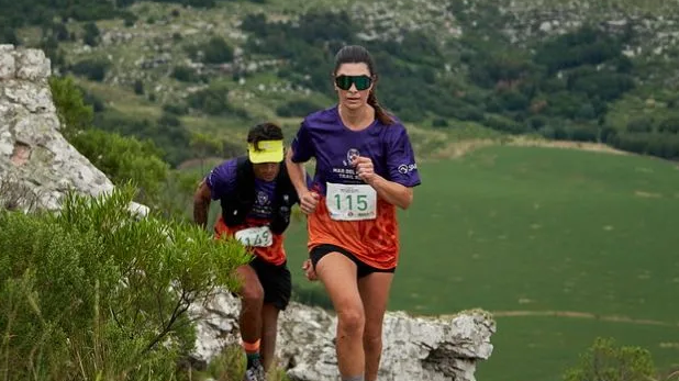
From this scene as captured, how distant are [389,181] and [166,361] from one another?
1.57 meters

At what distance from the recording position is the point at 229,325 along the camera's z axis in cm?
1421

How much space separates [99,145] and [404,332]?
24.8ft

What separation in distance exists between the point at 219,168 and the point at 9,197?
5.79 metres

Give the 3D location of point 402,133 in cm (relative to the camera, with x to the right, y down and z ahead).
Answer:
(35, -32, 746)

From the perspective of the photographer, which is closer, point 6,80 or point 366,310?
point 366,310

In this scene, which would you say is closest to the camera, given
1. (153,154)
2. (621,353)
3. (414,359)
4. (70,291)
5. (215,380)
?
(70,291)

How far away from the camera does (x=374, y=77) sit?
7.48 meters

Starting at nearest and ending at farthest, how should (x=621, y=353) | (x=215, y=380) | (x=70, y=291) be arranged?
(x=70, y=291), (x=215, y=380), (x=621, y=353)

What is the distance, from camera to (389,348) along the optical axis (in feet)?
54.8

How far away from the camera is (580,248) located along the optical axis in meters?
76.0

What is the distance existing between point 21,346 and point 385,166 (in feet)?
7.28

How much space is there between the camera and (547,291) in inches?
2672

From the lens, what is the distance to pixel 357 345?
7.33 m

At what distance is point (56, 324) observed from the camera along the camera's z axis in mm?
6855

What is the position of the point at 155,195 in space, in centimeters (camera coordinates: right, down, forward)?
(-287, 9, 2079)

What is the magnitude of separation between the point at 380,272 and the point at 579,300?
5982 cm

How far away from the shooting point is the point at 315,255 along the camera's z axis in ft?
24.4

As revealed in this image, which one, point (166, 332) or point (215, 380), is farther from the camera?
point (215, 380)

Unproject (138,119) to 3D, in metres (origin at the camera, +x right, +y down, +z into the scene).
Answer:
(-11.81, -4.21, 78.34)

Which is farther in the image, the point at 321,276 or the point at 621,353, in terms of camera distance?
the point at 621,353

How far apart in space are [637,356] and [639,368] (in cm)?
297

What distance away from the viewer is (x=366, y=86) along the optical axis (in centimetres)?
737
